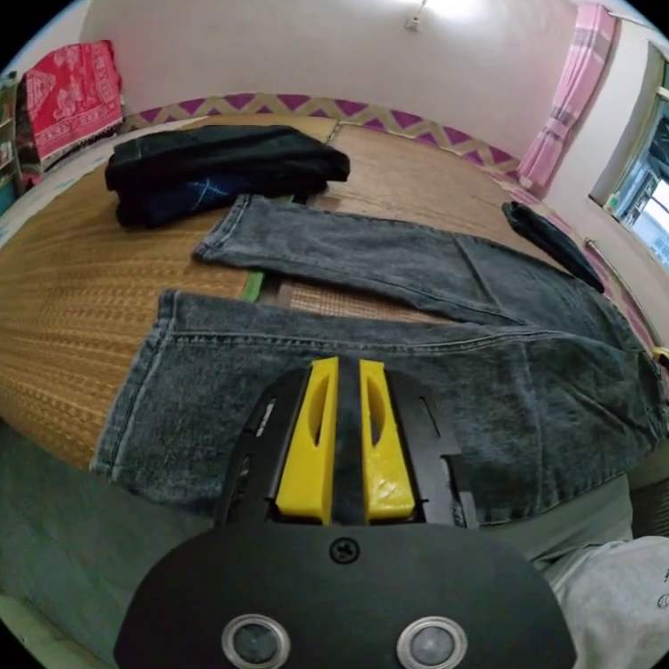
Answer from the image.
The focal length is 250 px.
Input: What's the depth of the spot at (350, 308) in this frame?
Output: The range from the camera to the spot at (350, 308) is 252 millimeters.
Input: The spot at (143, 248) — depth?
Output: From the lens, the spot at (143, 248) is about 267 millimeters away.
Input: For this image, determine the depth of the spot at (531, 234).
Output: The photo places the spot at (531, 234) at a depth of 549 millimeters.
